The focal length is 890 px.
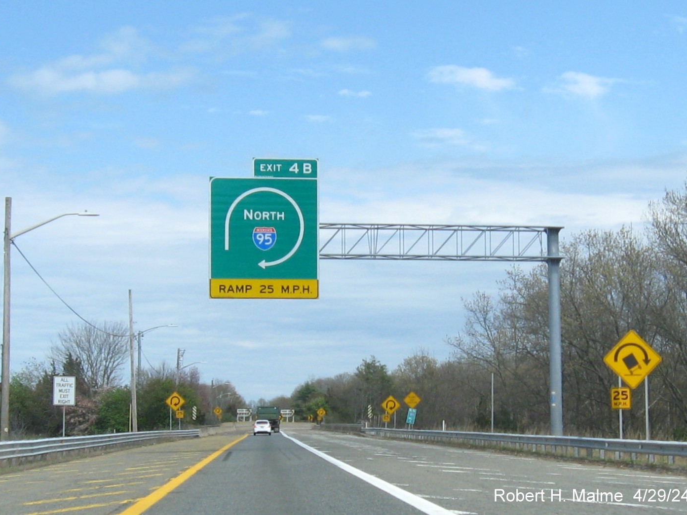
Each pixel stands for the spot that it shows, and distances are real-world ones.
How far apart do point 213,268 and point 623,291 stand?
26.1 metres

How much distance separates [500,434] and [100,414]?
51918mm

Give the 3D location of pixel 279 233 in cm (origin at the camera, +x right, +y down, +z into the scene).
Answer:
(-216, -83, 3017)

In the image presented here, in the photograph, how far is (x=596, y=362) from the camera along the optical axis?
1982 inches

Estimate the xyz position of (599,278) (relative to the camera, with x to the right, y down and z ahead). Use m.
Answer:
(13.88, 1.14, 48.46)

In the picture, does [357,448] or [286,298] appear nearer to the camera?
[286,298]

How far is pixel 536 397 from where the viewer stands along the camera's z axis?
58.5 meters

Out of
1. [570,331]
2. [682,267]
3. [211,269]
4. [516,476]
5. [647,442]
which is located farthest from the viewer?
[570,331]

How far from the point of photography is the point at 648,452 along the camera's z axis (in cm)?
2296

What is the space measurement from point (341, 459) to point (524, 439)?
1012cm

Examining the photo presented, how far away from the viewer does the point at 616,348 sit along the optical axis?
2602 centimetres

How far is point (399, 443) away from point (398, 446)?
19.5ft

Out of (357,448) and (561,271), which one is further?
(561,271)

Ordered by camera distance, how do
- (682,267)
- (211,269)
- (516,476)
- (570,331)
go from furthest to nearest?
1. (570,331)
2. (682,267)
3. (211,269)
4. (516,476)

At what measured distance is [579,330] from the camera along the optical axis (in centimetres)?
4945

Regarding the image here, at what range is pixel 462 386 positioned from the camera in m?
78.4

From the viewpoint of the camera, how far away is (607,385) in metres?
50.2

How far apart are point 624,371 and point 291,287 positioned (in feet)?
35.8

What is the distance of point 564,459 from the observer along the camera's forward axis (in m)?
27.2

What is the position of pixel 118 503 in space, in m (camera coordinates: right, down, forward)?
(-3.27, 3.57, 12.91)

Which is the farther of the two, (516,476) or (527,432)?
(527,432)

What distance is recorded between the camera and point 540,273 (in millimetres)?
52155

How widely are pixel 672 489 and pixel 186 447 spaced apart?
28922 mm
